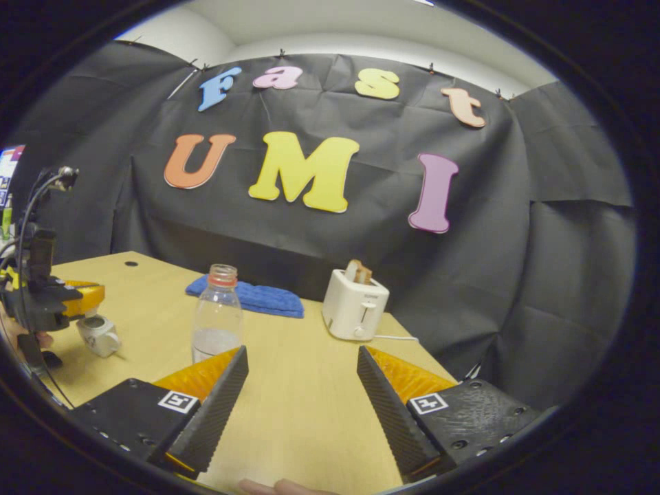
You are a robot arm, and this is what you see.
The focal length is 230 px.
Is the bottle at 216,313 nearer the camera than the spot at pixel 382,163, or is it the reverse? bottle at 216,313
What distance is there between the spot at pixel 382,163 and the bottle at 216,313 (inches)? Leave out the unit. 28.8
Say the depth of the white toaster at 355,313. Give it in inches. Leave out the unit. 20.1
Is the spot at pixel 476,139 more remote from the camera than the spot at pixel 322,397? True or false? true
